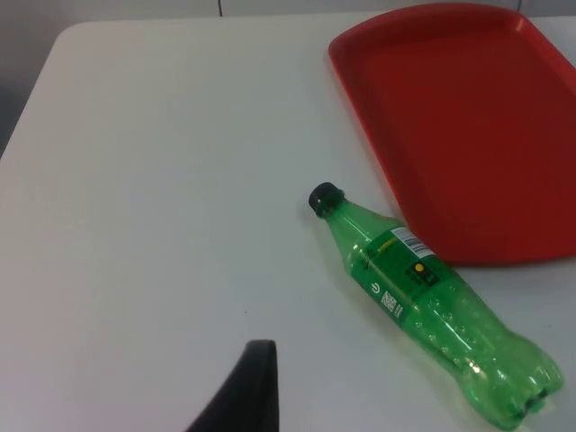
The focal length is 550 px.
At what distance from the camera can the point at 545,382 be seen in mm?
362

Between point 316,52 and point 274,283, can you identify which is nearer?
point 274,283

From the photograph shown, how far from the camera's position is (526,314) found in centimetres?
44.1

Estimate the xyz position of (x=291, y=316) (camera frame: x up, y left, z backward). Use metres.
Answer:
(-0.073, 0.001, -0.444)

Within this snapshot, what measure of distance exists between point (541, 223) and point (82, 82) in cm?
51.4

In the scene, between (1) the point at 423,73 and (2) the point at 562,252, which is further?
(1) the point at 423,73

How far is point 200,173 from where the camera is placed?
0.55m

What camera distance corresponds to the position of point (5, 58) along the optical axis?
0.75 m

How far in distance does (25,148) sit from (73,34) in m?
0.21

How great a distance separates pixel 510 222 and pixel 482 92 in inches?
7.36

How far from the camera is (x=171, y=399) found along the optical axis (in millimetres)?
404

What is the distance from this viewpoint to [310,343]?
16.90 inches

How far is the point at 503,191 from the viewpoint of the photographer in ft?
1.70

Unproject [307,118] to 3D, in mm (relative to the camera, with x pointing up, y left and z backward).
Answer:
(116, -17, -595)

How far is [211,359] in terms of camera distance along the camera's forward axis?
1.387 feet

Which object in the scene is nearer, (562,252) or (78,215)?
(562,252)

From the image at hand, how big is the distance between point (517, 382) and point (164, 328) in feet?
0.86

